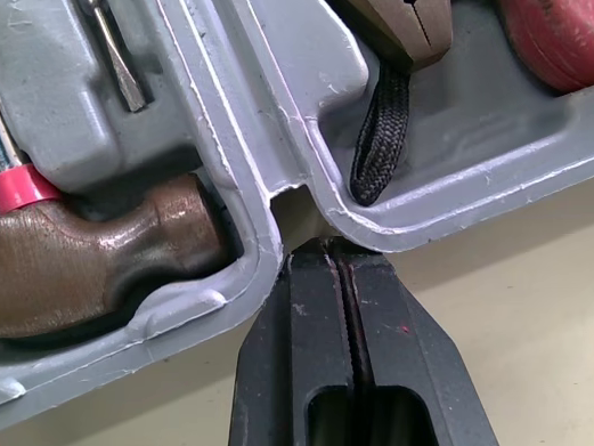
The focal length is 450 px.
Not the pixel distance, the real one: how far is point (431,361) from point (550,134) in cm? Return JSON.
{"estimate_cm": 5}

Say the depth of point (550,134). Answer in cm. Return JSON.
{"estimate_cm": 9}

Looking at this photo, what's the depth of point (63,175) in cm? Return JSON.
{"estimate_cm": 9}

